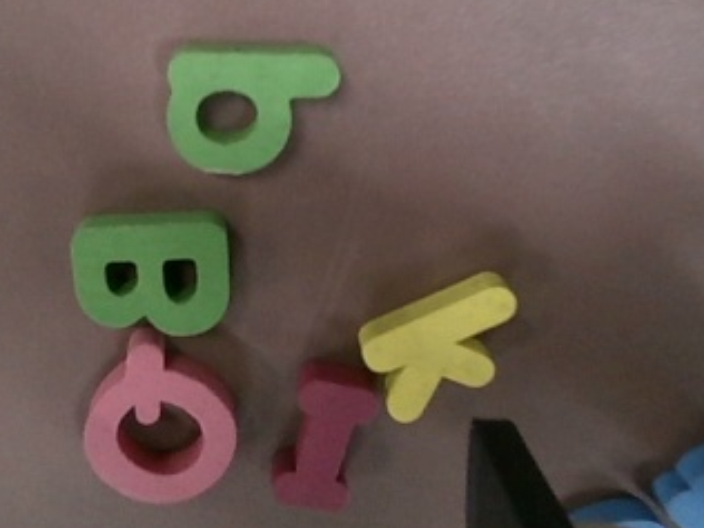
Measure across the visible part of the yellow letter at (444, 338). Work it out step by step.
Physical span ≈ 2.1 cm
Edge pixels: (424, 299), (468, 386)
Apparent span = √((468 − 424)² + (386 − 299)²) = 97 px
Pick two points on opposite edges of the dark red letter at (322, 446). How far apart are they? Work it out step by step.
Physical span ≈ 3.4 cm
Edge pixels: (304, 506), (348, 363)
Apparent span = √((348 − 304)² + (506 − 363)²) = 150 px
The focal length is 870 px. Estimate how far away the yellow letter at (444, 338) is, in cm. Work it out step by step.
Depth = focal length × physical span ÷ apparent span = 870 × 2.1 ÷ 97 = 18.8 cm
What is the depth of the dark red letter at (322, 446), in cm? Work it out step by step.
Depth = focal length × physical span ÷ apparent span = 870 × 3.4 ÷ 150 = 19.7 cm
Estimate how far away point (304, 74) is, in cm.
16.4
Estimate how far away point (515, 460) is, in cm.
13.3
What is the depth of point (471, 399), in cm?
19.2
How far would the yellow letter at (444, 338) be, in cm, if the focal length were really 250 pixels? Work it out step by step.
Depth = focal length × physical span ÷ apparent span = 250 × 2.1 ÷ 97 = 5.4 cm
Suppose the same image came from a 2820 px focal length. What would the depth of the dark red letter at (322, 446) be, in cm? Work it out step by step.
Depth = focal length × physical span ÷ apparent span = 2820 × 3.4 ÷ 150 = 63.9 cm
